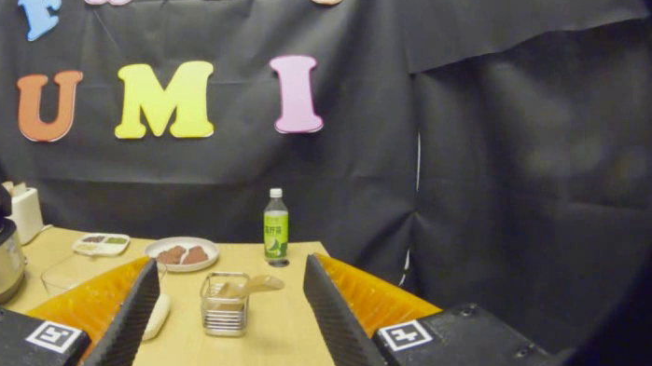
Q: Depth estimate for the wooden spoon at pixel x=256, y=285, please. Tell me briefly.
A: Close to 382 millimetres.
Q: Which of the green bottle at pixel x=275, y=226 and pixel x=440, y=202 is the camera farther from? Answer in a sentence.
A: I think pixel x=440, y=202.
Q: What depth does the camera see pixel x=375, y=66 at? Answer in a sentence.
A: It's about 1064 millimetres away.
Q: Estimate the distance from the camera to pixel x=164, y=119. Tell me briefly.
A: 899 millimetres, roughly.
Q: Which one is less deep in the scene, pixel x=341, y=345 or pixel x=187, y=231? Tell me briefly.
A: Pixel x=341, y=345, it seems.
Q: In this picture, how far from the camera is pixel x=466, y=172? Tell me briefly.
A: Close to 910 millimetres.
